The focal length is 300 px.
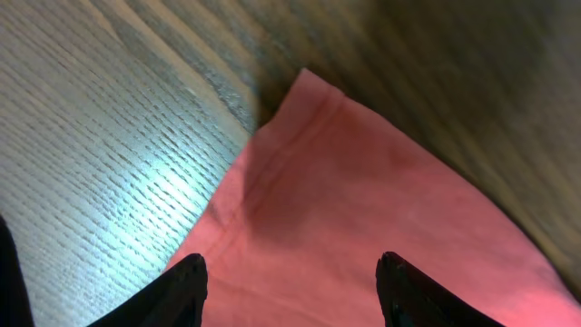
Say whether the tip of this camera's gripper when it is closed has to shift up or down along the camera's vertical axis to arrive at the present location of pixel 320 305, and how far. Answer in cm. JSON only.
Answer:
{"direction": "down", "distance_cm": 4.0}

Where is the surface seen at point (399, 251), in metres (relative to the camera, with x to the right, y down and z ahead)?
(0.053, 0.044, 0.146)

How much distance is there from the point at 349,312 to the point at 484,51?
0.456 ft

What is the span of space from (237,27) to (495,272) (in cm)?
17.3

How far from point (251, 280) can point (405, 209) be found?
0.08 meters

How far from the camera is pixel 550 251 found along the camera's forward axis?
0.15 m

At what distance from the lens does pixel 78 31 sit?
0.366 ft

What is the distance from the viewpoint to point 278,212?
5.36 inches

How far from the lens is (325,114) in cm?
12.5

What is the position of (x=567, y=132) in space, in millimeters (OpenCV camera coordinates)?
(127, -14, 134)

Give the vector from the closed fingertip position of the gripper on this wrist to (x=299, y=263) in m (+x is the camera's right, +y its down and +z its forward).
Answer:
(0.004, 0.015, 0.049)

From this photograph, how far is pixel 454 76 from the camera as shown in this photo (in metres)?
0.12

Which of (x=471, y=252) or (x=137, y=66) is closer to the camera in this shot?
(x=137, y=66)

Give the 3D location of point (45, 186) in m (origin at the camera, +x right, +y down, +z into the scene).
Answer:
(-0.107, 0.010, 0.126)

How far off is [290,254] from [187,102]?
0.08 meters

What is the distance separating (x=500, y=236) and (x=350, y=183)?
84 mm

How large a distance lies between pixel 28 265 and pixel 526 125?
238 mm

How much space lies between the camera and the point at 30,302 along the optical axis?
14.0cm

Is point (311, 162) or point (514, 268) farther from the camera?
point (514, 268)

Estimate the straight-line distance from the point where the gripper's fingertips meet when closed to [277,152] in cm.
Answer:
5.1

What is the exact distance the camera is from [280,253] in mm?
142

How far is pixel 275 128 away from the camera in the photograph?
4.95 inches

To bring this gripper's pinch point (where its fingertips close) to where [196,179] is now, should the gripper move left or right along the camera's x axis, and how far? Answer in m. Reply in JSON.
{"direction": "left", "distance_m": 0.041}

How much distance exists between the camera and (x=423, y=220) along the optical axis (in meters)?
0.14
